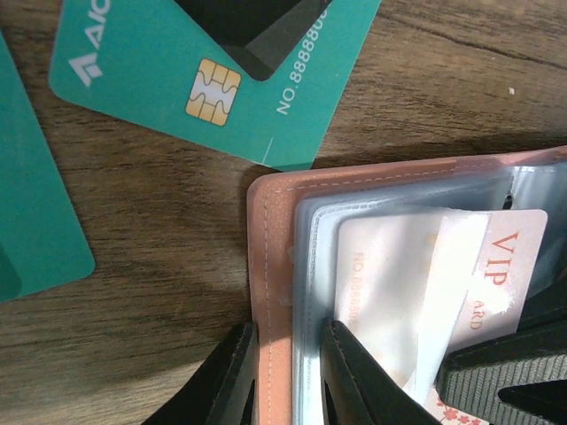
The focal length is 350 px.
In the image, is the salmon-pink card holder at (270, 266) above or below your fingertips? above
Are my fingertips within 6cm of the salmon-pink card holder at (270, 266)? yes
